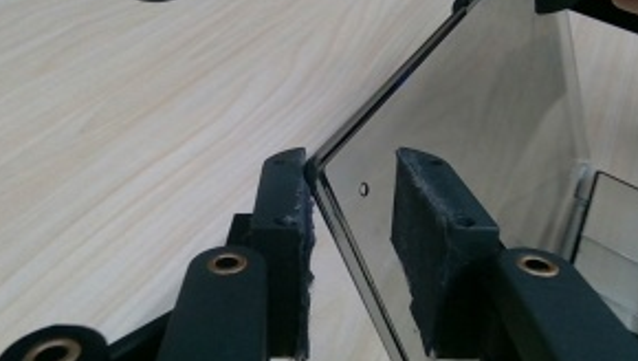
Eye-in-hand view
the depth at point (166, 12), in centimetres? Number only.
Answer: 38.4
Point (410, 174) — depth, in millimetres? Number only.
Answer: 94
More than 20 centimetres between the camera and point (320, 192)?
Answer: no
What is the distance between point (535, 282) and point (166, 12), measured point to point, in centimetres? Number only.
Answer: 38.5
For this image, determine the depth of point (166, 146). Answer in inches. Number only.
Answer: 11.3
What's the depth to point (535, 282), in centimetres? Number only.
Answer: 6.6
